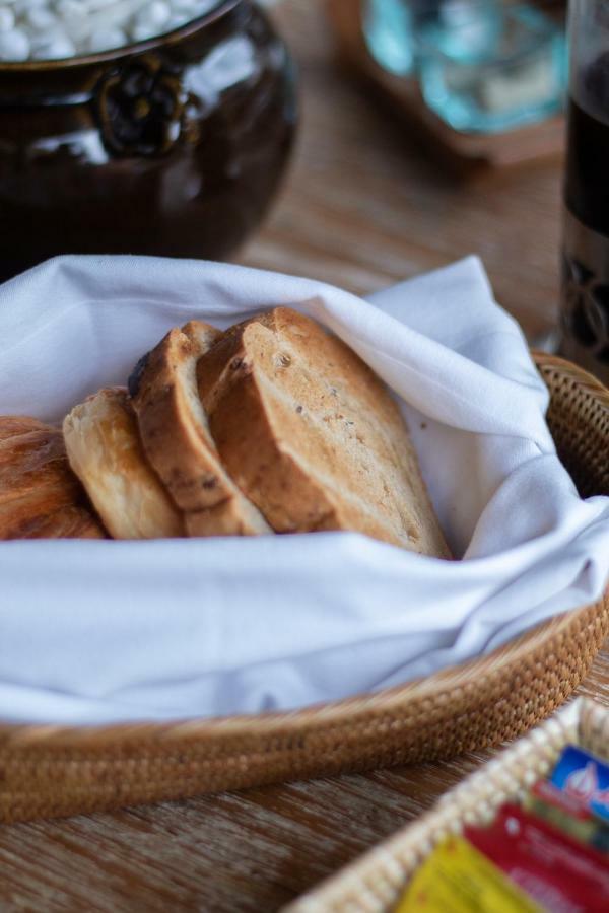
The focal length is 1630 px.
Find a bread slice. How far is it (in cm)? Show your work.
Location: (315, 433)
Edges: (221, 338), (436, 555)
Size in pixels = √((436 - 221)² + (555 - 338)²) = 305 px
Physical size ≈ 10.5 cm
Depth = focal length × physical size / size in pixels = 1630 × 10.5 / 305 = 56.1 cm
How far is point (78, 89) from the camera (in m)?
0.648
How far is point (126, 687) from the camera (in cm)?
51.3
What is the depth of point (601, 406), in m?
0.612
